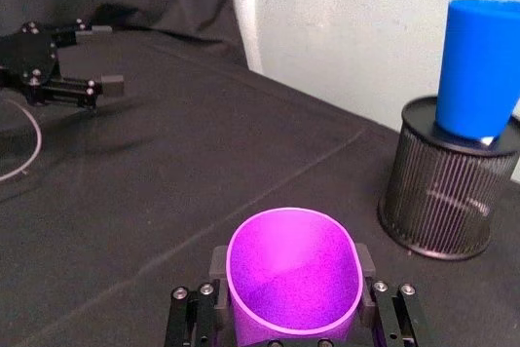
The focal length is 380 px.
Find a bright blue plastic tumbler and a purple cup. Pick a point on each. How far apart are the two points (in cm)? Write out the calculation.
Bright blue plastic tumbler: at (498, 38), depth ≈ 21.6 cm
Purple cup: at (294, 272), depth ≈ 17.3 cm
Gap in the image plane ≈ 16.7 cm
Depth gap = 21.6 − 17.3 = 4.3 cm
Total distance = √(gap in the image plane² + depth gap²) = √(16.7² + 4.3²) = 17.2 cm
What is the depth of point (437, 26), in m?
0.641
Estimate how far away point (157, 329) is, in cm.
23.7
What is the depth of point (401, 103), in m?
0.747
